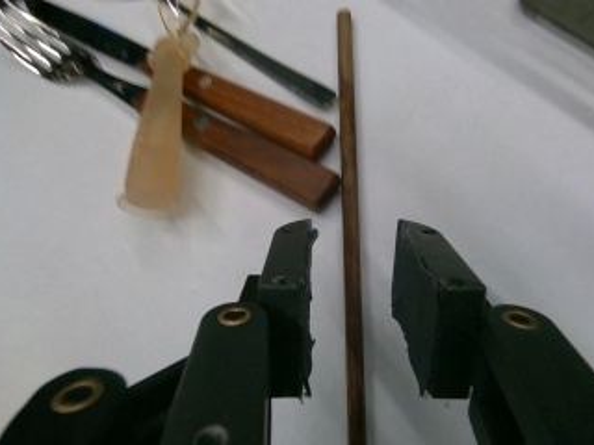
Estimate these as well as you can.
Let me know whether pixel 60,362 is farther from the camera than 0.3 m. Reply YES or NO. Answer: NO.
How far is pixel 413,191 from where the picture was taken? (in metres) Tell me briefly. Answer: It's about 0.148 m away.
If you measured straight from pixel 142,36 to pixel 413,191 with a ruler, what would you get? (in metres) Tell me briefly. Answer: Looks like 0.159 m.
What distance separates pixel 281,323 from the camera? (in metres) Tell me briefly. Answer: 0.073 m, roughly.
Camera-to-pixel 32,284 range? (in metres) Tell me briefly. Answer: It's roughly 0.155 m from the lens.
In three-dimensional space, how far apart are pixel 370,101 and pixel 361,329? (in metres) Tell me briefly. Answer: Estimated: 0.095 m.
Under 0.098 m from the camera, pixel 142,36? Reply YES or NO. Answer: NO.
